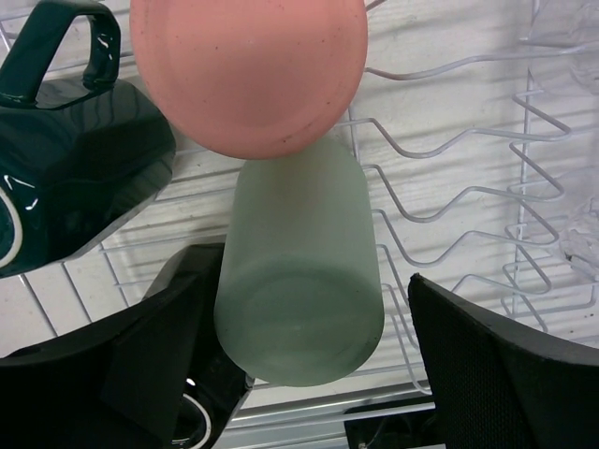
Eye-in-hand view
**Question:** Turn the picture a full 360 degrees. Is the pale green tumbler now to the right or left of the dark teal mug?
**Answer:** right

**Question:** If the pale green tumbler is going to bump into the dark teal mug by moving sideways, it has to move which way in the picture, right or left?
**Answer:** left

**Question:** After rotating the image 180 degrees, would the dark teal mug be shown lower than the pale green tumbler?
**Answer:** yes

